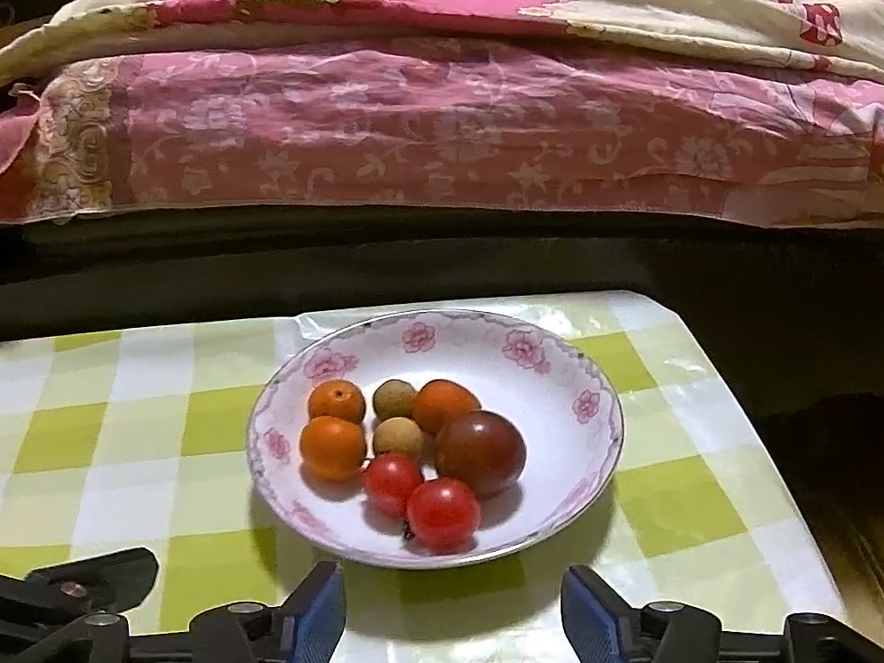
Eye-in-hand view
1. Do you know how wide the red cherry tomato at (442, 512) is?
About 3.0 cm.
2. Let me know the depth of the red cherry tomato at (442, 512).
About 26.8 cm.
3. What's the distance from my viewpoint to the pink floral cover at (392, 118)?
About 37.4 cm.
